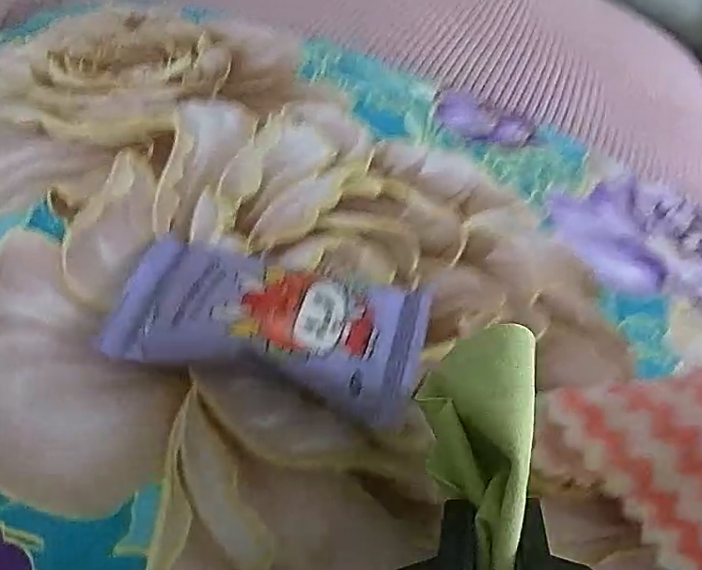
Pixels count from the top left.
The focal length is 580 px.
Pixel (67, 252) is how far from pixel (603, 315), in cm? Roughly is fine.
23
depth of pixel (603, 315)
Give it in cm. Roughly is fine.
24
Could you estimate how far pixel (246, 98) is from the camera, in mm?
300
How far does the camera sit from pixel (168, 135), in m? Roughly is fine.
0.26
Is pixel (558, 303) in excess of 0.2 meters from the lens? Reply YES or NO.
YES
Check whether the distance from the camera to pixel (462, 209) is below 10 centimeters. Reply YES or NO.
NO
